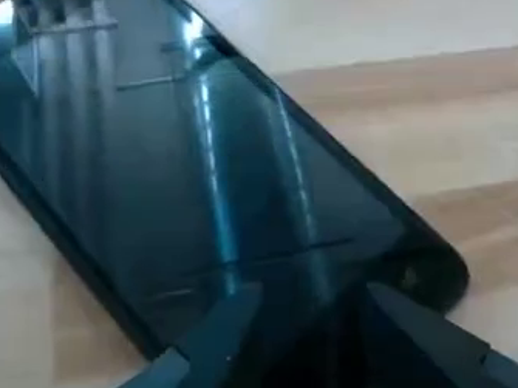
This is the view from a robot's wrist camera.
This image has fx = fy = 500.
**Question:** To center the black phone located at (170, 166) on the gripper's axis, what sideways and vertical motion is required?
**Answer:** 36 mm left, 22 mm up.

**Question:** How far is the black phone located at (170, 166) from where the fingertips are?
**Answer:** 55 mm.

